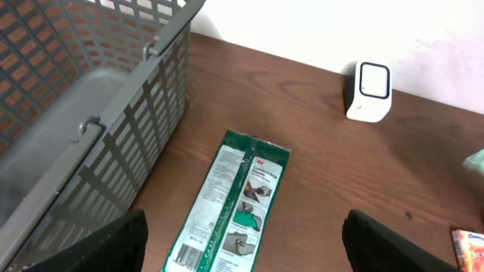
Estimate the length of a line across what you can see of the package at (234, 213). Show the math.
True span ~ 13.0 cm
Edge pixels: (195, 200), (265, 223)
Span in pixels = sqrt((265 - 195)**2 + (223 - 200)**2) = 74 px
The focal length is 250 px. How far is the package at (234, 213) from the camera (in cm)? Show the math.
Depth = focal length * true span / span in pixels = 250 * 13.0 / 74 = 43.9 cm
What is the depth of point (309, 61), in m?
0.656
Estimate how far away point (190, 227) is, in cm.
41.4
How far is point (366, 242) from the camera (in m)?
0.078
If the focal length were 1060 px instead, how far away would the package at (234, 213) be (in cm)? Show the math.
Depth = focal length * true span / span in pixels = 1060 * 13.0 / 74 = 186.2 cm
